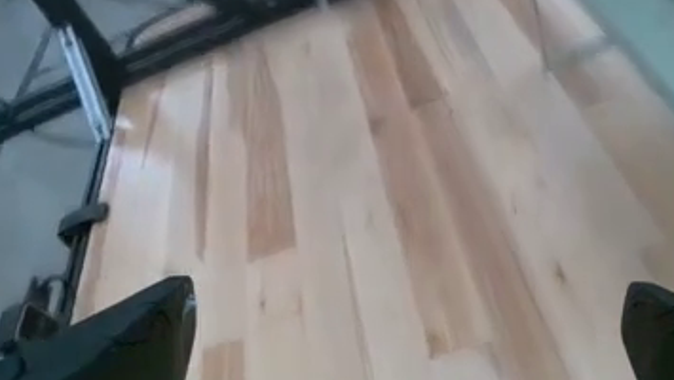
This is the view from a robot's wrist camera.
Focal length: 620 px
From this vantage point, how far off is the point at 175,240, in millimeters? I'd estimate 593 millimeters.
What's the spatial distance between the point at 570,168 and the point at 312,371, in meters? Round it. Close to 0.25 meters.
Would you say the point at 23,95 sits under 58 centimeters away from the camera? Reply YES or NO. NO
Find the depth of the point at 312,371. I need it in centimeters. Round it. Depth: 44 centimeters.
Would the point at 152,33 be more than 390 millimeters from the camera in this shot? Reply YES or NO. YES
